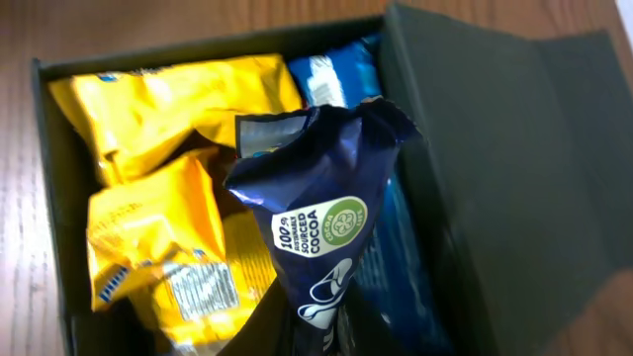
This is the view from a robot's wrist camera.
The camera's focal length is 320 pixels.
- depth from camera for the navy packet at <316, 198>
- 6 centimeters.
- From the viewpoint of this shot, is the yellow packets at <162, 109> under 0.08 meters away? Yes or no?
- No.
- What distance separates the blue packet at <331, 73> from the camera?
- 17 centimeters.
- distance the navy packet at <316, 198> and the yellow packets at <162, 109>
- 13 centimeters.
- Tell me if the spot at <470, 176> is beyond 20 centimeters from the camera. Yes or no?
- No.
